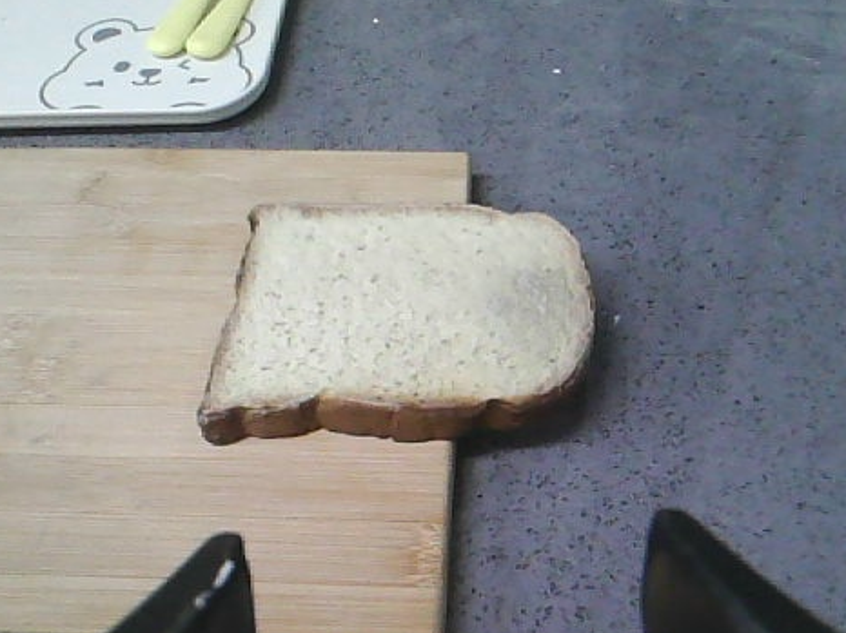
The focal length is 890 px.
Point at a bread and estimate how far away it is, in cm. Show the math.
Pixel: (403, 321)
Edges: (226, 324), (592, 324)
Span in the image = 592 - 226 = 366 px
True span ≈ 13.5 cm
Depth = focal length * true span / span in the image = 890 * 13.5 / 366 = 32.8 cm
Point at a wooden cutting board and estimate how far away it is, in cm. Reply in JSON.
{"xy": [49, 285], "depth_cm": 37.3}
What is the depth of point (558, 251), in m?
0.35
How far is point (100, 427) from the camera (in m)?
0.33
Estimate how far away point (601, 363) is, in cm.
35.6
